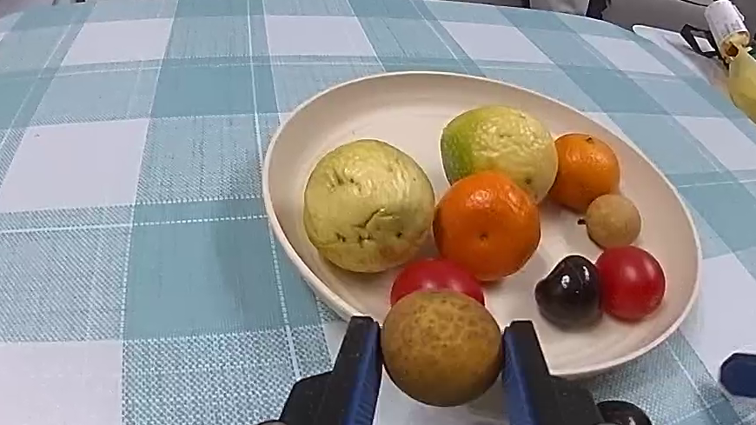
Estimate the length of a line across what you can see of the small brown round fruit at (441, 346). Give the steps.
True size ≈ 2.6 cm
Opposite edges: (441, 291), (441, 407)
Size in pixels = 407 − 291 = 116 px
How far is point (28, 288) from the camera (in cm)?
15.9
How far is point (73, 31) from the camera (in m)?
0.321
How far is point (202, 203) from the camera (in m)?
0.219
